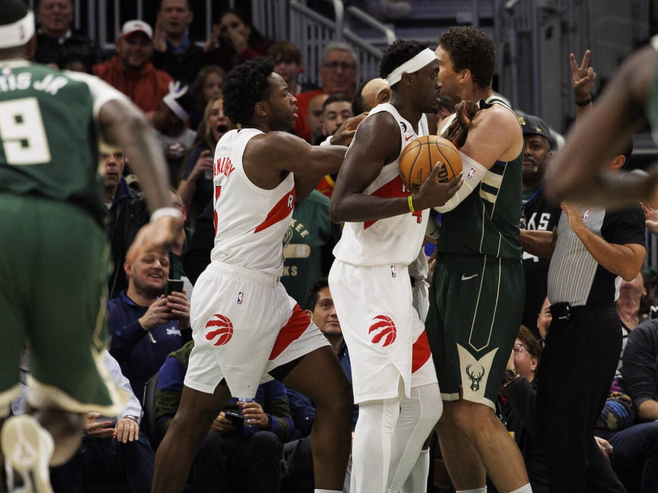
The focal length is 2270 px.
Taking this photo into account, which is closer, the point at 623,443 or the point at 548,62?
the point at 623,443

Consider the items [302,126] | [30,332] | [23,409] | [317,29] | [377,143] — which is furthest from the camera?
[317,29]

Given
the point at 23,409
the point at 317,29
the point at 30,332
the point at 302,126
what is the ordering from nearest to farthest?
the point at 30,332 → the point at 23,409 → the point at 302,126 → the point at 317,29

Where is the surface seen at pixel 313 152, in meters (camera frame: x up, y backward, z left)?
(0.50, -12.14, 0.08)

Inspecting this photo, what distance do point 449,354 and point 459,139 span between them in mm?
1200

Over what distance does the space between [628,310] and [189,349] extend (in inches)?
186

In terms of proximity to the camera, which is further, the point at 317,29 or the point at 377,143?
the point at 317,29

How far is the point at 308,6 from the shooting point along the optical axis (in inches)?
1058

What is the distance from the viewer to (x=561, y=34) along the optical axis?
2296 centimetres

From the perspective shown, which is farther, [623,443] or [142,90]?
[142,90]

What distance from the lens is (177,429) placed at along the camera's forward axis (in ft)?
39.9

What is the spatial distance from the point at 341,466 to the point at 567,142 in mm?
5213

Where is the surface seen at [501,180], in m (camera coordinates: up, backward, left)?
(0.36, -12.23, -0.93)

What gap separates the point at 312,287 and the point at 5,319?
818cm

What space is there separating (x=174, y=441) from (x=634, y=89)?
5.74 meters

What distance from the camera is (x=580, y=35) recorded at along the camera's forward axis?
903 inches

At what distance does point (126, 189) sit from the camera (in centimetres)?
1740

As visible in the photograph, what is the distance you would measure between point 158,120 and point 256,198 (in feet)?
26.9

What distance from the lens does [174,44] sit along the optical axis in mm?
22734

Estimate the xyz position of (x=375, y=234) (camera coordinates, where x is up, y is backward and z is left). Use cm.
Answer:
(6, -1187, -25)

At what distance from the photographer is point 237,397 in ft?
39.9

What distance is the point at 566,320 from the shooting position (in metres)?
12.7

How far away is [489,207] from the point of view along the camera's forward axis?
40.2 ft
